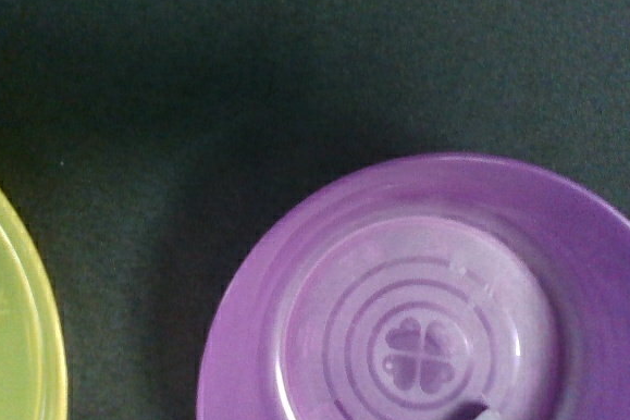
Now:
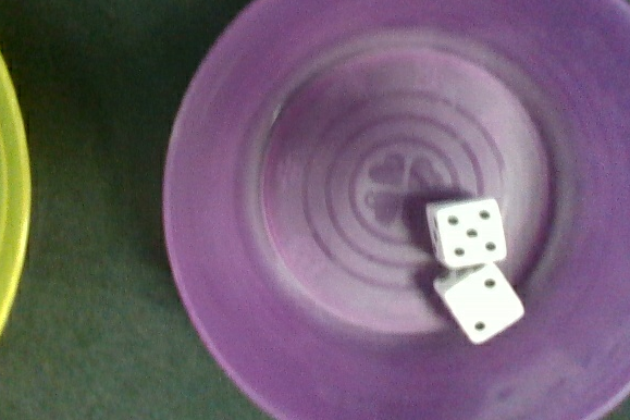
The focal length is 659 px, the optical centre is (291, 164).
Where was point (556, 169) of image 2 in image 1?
[565, 334]
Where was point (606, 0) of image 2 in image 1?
[608, 211]
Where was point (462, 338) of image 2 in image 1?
out of view
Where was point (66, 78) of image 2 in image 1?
[96, 251]
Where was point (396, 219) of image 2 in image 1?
[414, 384]
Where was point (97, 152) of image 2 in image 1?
[125, 321]
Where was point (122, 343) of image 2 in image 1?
out of view
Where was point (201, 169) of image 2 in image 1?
[230, 359]
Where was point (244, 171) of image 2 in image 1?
[266, 340]
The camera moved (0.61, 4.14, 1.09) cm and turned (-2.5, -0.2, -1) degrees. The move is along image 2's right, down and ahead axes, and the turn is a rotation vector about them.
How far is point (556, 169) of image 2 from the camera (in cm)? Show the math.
Match in image 1: (565, 334)
Lens distortion: small
With the camera's turn undone = (565, 334) rotated by (2.5, 0.2, 1) degrees = (562, 309)
Disparity in y = 309 - 169 = 140 px
Pixels from centre = 309 - 164 = 145 px
Depth = (focal length · move down - pixels from centre · move ahead) / disparity = (659 · 4.14 - 145 · 1.09) / 140 = (2728.26 - 158.05) / 140 = 2570.21 / 140 = 18.4 cm
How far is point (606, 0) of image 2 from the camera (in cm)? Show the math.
Match in image 1: (608, 211)
Lens distortion: small
With the camera's turn undone = (608, 211) rotated by (2.5, 0.2, 1) degrees = (609, 188)
Disparity in y = 188 - 0 = 188 px
Pixels from centre = 188 - 164 = 24 px
Depth = (focal length · move down - pixels from centre · move ahead) / disparity = (659 · 4.14 - 24 · 1.09) / 188 = (2728.26 - 26.16) / 188 = 2702.1 / 188 = 14.4 cm
